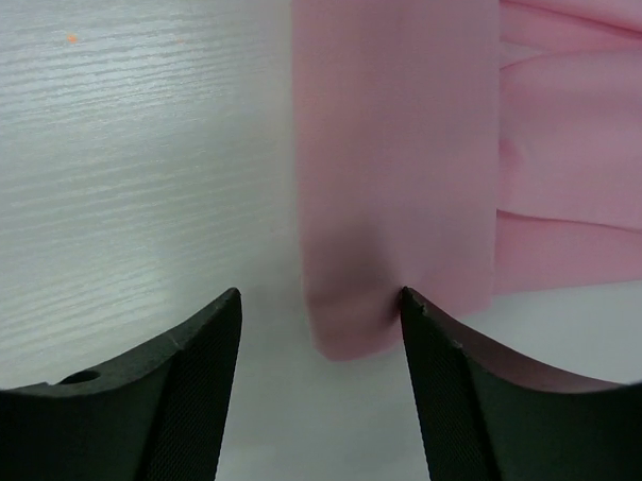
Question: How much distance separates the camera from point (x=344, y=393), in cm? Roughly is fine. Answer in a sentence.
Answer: In camera coordinates, point (x=344, y=393) has a depth of 19 cm.

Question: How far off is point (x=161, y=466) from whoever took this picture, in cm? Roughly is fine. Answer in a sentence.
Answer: In this image, the depth of point (x=161, y=466) is roughly 8 cm.

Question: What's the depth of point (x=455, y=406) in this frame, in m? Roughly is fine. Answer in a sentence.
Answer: The camera sees point (x=455, y=406) at a depth of 0.09 m.

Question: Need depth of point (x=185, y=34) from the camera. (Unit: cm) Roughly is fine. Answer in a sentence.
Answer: The camera sees point (x=185, y=34) at a depth of 15 cm.

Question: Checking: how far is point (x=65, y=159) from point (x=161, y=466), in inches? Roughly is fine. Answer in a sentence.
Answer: Point (x=65, y=159) and point (x=161, y=466) are 5 in apart.

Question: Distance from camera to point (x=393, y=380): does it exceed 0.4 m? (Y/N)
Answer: N

